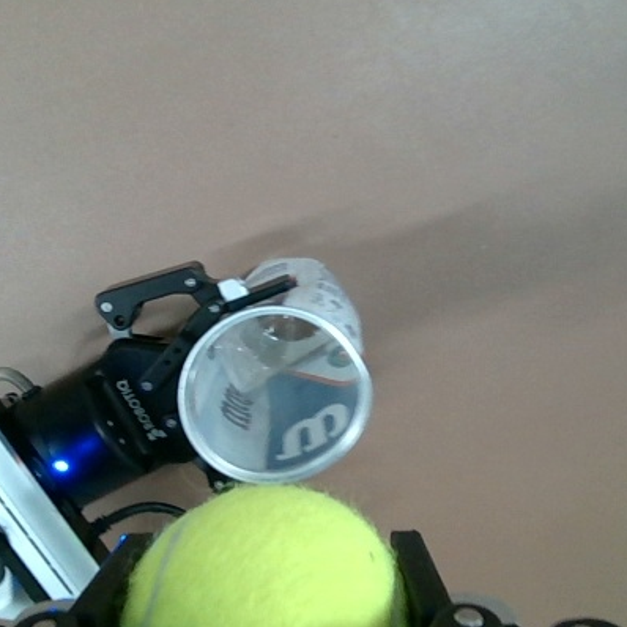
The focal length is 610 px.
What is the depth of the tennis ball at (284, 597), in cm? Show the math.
Physical size ≈ 5.4 cm
Edges: (128, 597), (400, 597)
Size in pixels = 400 − 128 = 272 px
Depth = focal length × physical size / size in pixels = 610 × 5.4 / 272 = 12.1 cm
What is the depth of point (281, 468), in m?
0.274
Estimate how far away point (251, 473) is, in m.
0.275
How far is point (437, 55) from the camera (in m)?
0.405
